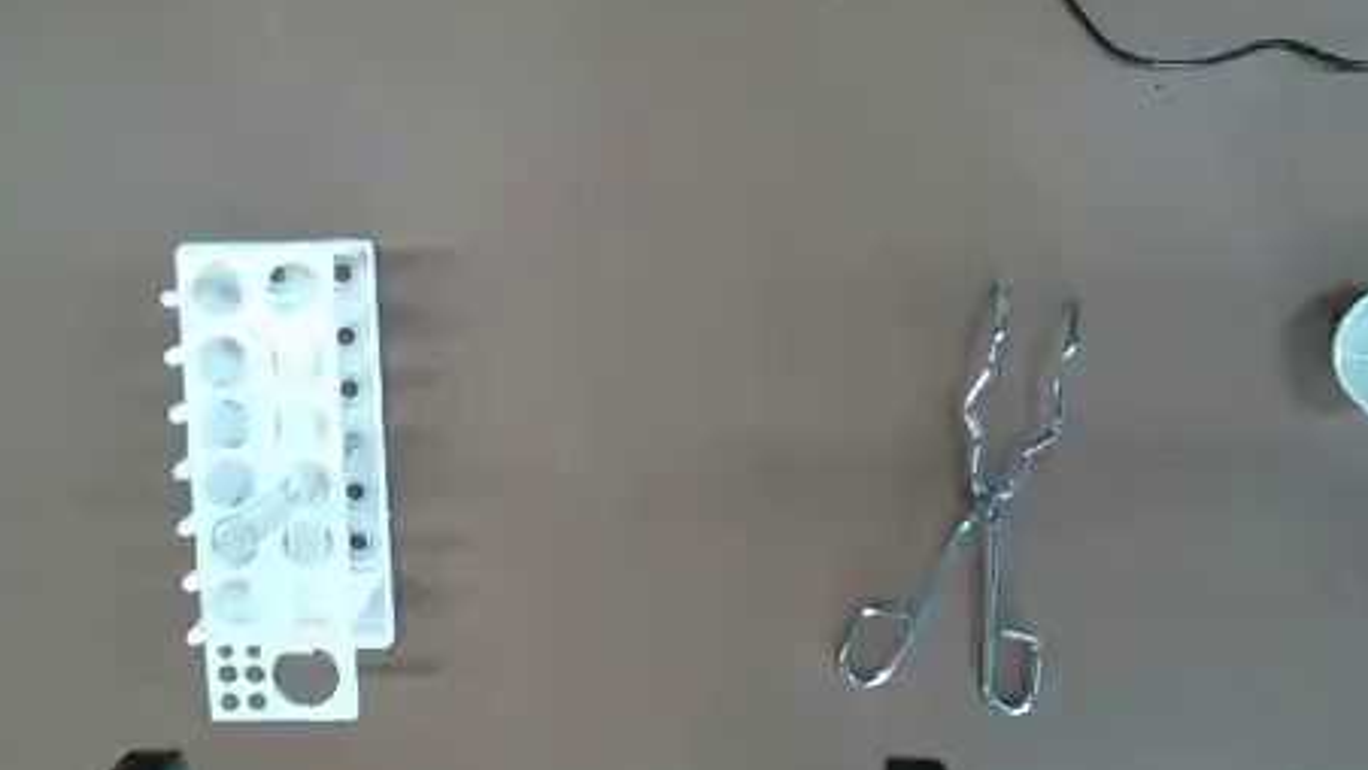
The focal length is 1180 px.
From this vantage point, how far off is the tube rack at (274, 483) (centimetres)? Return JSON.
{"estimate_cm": 54}
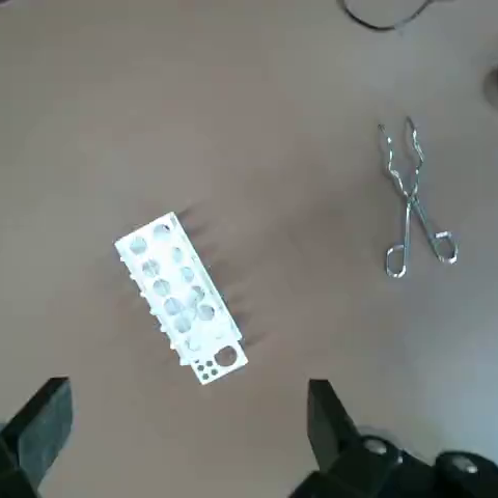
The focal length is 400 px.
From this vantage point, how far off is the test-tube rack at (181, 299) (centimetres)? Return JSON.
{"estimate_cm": 52}
